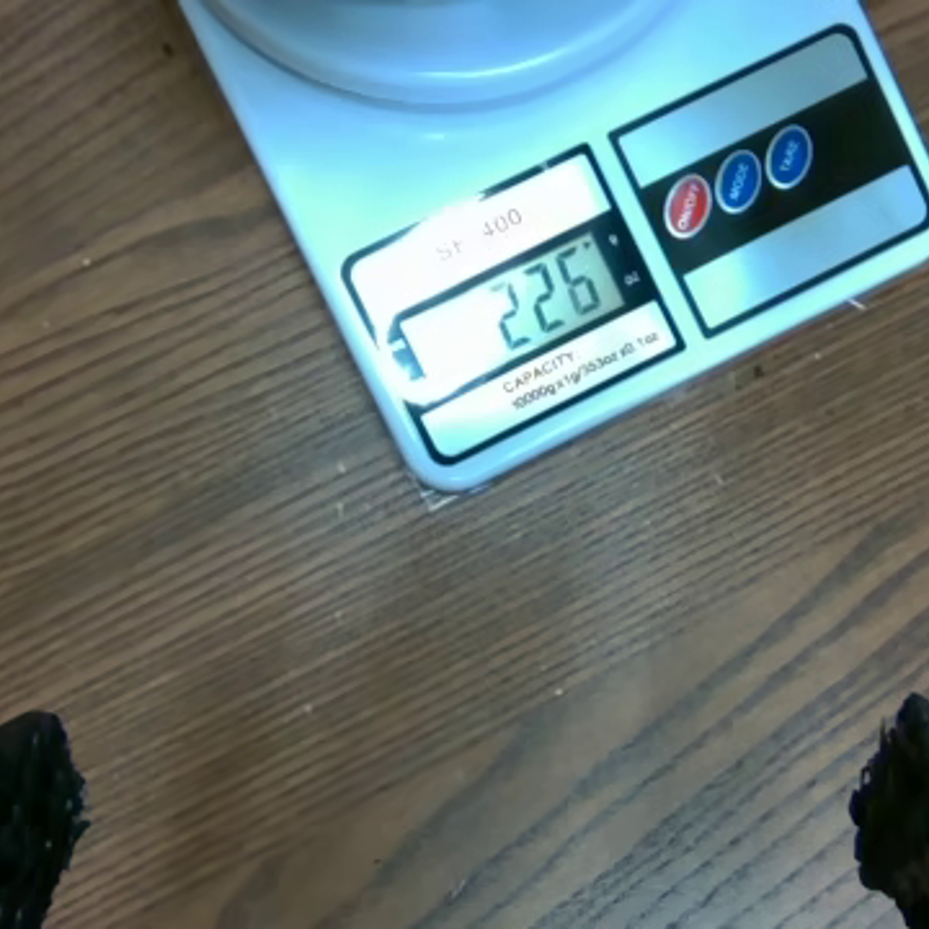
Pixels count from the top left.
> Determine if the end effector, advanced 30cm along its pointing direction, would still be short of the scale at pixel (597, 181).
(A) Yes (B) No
(B) No
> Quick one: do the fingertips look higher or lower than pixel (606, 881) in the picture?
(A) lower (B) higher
(B) higher
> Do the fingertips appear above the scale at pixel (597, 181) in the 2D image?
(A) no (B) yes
(A) no
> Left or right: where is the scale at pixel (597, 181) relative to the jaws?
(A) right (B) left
(A) right
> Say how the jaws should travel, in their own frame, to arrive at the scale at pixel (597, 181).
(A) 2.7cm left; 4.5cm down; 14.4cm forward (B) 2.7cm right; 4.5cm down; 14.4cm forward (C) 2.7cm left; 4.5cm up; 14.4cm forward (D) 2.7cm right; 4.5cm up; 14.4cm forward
(D) 2.7cm right; 4.5cm up; 14.4cm forward
